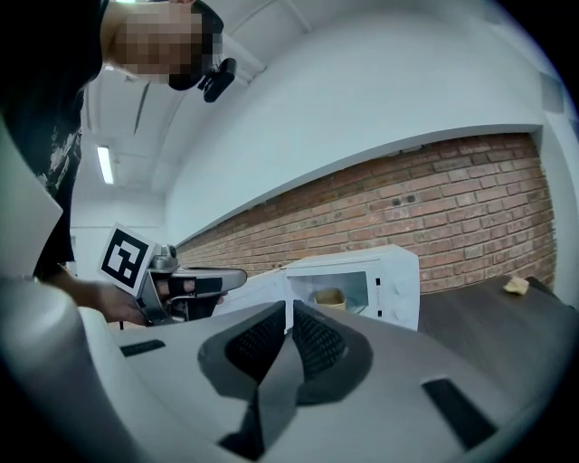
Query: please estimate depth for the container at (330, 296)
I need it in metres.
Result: about 0.561 metres
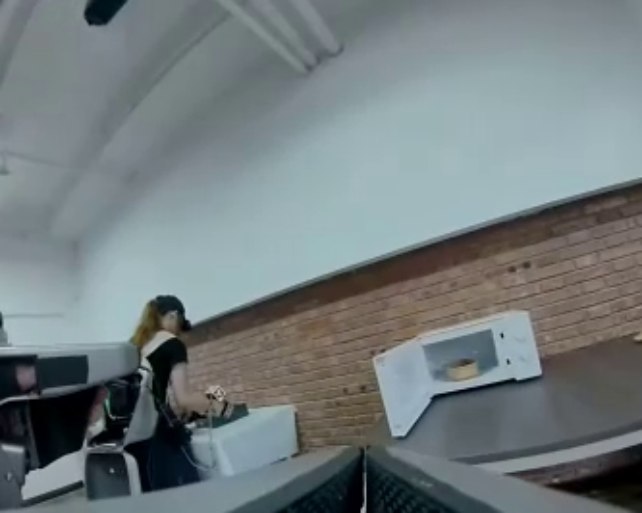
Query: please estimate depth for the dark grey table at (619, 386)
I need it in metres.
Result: about 0.477 metres
